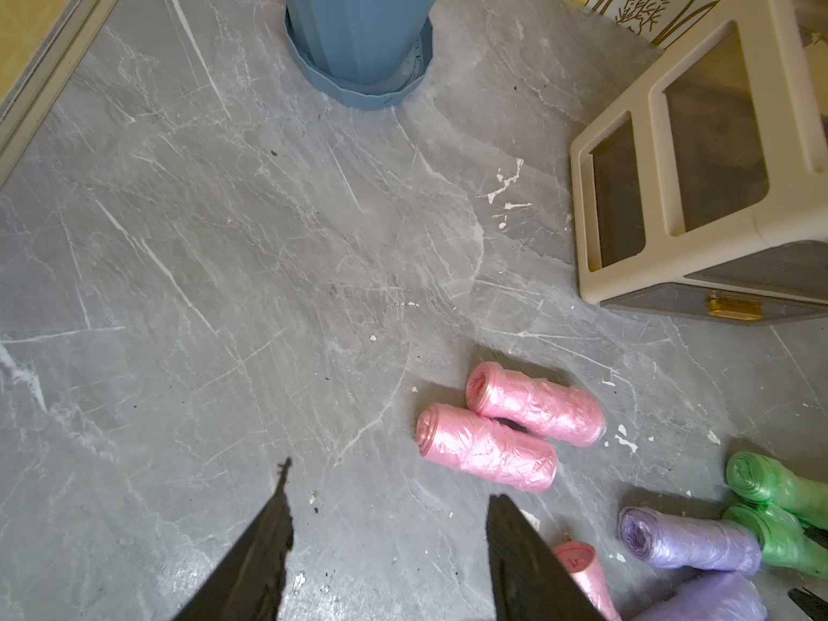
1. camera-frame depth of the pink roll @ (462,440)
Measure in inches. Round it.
The depth is 10 inches.
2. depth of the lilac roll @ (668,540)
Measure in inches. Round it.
The depth is 11 inches.
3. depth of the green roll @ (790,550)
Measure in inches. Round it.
The depth is 11 inches.
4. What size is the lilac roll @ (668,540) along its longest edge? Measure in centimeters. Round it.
Estimated 11 centimeters.
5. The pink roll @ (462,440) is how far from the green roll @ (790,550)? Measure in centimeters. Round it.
About 30 centimeters.
